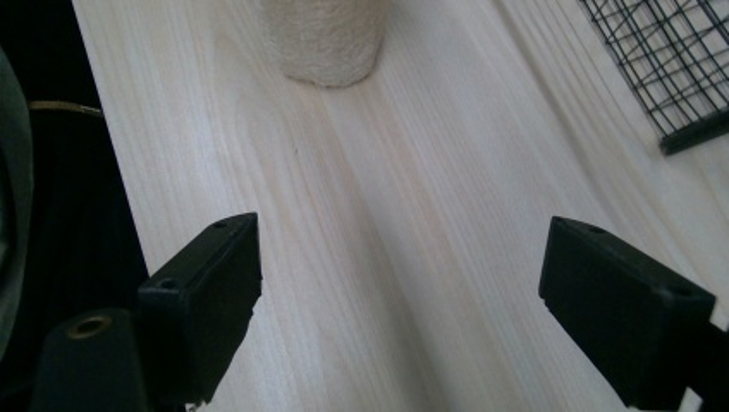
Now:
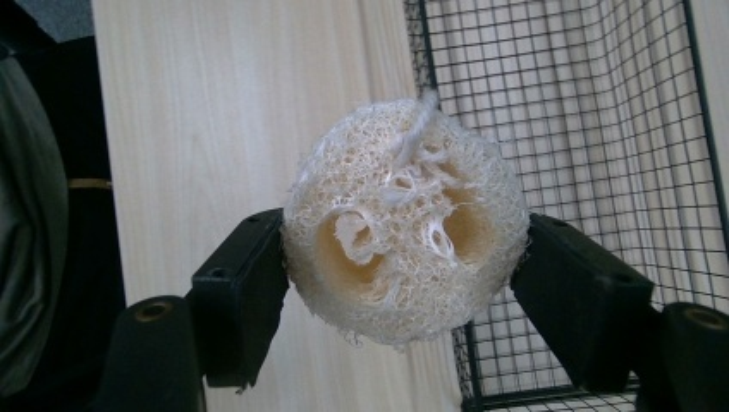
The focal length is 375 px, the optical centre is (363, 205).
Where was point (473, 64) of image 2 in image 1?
out of view
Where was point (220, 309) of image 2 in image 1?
on the gripper
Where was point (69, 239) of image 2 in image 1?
[37, 169]
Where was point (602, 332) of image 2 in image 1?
on the gripper
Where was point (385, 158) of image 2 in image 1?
out of view
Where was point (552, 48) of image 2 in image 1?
out of view
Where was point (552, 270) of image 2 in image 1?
on the gripper
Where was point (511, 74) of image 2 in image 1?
out of view
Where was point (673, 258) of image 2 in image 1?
out of view
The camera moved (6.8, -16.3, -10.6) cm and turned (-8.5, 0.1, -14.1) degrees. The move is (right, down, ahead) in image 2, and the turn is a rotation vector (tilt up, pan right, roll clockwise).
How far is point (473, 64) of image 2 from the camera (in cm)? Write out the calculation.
Same point in image 1: out of view, so can't triangulate
Estimated depth ≈ 28.4 cm
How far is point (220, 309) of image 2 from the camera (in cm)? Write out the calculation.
Same point in image 1: it moves with the camera, so can't triangulate
Estimated depth ≈ 6.5 cm
